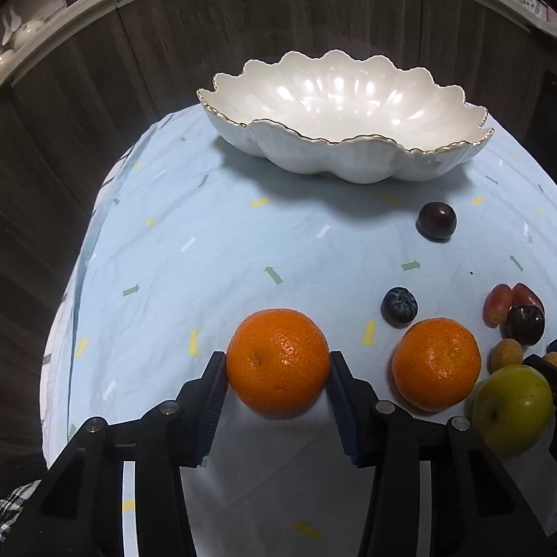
the orange fruit @ x=278, y=352 aperture needed:
44 millimeters
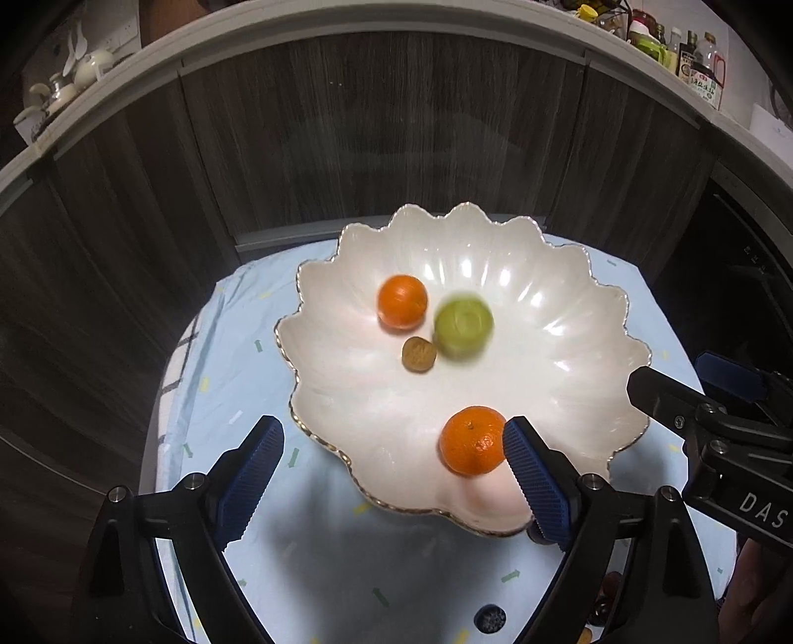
the green plum aperture needed:
44 millimeters
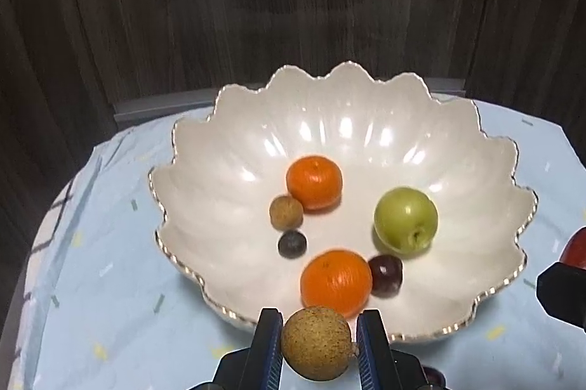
the green fruit @ x=403, y=216 aperture needed:
48 millimeters
